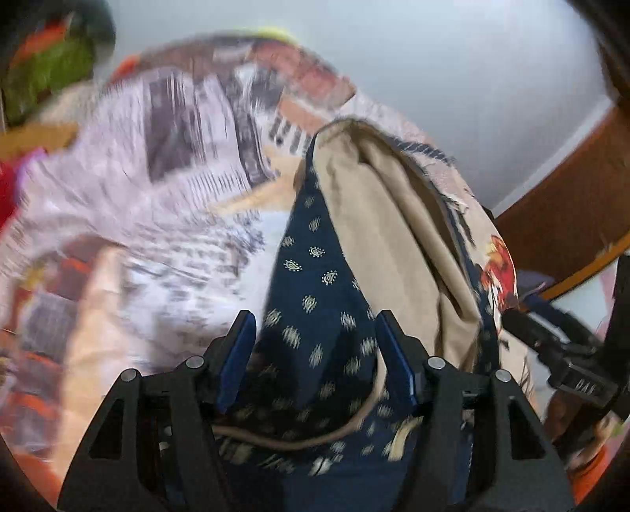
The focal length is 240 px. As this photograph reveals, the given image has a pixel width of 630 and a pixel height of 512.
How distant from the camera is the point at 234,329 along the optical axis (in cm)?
9.4

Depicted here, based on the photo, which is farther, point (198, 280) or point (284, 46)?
point (284, 46)

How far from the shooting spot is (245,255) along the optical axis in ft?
0.57

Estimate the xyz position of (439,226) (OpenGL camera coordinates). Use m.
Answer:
(0.112, 0.025, -0.198)

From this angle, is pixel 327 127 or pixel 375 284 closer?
pixel 375 284

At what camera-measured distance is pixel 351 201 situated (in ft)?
0.70

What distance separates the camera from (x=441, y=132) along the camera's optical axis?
3.932 ft

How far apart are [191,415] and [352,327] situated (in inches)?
4.48

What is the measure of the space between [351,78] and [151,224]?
1170 mm

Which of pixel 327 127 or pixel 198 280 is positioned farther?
pixel 327 127

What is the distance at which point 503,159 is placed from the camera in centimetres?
129.9

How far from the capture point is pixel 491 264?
315 millimetres

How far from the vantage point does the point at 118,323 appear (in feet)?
0.41

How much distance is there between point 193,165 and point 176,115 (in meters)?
0.08

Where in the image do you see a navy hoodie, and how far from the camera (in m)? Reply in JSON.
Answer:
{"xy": [315, 295], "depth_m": 0.152}

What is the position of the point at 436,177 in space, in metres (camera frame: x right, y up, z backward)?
(0.200, 0.127, -0.352)

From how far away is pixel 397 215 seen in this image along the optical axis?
21.1 cm

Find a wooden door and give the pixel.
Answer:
[570, 189]

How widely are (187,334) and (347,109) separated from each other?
1.248 feet
